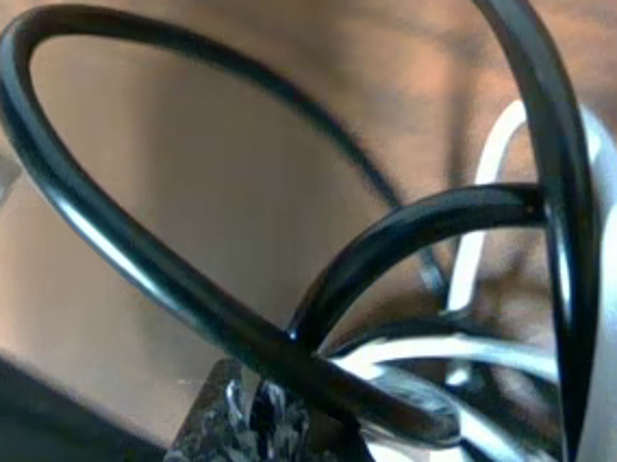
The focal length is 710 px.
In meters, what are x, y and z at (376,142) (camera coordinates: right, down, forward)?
(0.016, -0.022, 0.172)

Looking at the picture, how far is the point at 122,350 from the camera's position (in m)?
0.263

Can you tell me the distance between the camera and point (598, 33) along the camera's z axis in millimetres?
133

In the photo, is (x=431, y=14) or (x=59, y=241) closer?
(x=431, y=14)

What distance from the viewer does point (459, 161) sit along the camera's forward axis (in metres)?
0.155

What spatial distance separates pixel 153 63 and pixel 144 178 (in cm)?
4.1

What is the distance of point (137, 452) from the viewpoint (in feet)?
0.588

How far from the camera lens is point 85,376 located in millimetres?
284

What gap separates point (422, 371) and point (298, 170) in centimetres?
6.3

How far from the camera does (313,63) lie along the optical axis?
0.187m

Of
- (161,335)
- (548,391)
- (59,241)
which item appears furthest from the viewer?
(59,241)

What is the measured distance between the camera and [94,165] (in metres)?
0.279

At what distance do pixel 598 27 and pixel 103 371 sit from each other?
21.7 centimetres

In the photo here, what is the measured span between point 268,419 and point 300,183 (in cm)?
11.2

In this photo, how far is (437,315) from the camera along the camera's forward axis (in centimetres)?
16.0

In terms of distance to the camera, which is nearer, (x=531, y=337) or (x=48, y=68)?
(x=531, y=337)

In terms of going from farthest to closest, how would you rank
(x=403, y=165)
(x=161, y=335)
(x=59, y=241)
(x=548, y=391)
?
(x=59, y=241) → (x=161, y=335) → (x=403, y=165) → (x=548, y=391)

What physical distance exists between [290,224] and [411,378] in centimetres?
5.6

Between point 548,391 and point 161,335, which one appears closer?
point 548,391

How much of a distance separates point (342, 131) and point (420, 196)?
30mm

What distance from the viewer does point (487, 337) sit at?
0.497 ft

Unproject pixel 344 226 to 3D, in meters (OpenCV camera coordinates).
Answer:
(0.009, -0.001, 0.180)

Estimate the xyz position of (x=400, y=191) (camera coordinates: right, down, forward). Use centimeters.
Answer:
(2.1, -0.9, 16.7)
